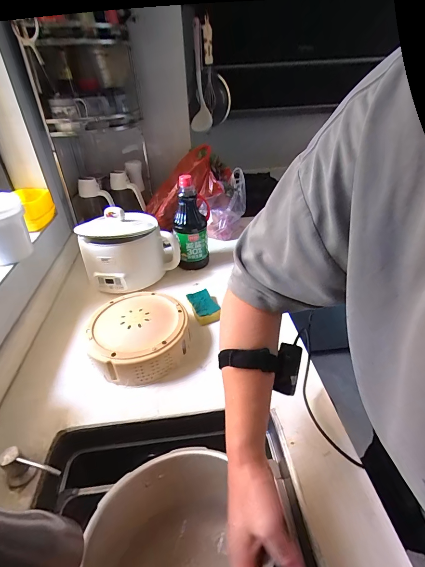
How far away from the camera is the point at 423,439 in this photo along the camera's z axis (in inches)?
10.36

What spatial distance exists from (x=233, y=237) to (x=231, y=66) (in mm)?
688

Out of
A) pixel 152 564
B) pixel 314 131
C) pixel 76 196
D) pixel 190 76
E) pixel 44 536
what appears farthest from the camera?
pixel 314 131

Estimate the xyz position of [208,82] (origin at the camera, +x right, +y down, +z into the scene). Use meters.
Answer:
(-0.013, -0.730, 1.094)

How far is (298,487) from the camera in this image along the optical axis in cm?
42.5

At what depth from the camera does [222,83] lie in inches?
44.63

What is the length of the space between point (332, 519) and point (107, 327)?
47.3 centimetres

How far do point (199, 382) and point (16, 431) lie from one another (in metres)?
0.333

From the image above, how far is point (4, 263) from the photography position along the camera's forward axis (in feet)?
2.178

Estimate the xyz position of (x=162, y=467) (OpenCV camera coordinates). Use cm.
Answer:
(-7.9, 29.2, 47.9)

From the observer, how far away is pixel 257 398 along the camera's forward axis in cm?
36.4

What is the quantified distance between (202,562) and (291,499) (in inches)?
6.55

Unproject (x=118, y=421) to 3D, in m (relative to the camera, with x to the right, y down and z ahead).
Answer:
(-0.161, 0.235, 0.514)

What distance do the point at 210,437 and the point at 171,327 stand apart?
8.47 inches

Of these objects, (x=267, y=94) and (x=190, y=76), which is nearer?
(x=190, y=76)

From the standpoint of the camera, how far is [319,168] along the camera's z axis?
0.267m

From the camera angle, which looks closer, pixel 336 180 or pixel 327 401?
pixel 336 180

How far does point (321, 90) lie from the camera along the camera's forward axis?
55.62 inches

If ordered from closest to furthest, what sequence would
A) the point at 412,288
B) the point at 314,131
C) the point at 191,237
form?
the point at 412,288, the point at 191,237, the point at 314,131

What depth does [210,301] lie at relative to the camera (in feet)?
2.444

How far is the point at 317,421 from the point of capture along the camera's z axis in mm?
513

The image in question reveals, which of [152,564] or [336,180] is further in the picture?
[152,564]

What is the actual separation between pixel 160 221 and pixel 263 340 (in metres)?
0.738
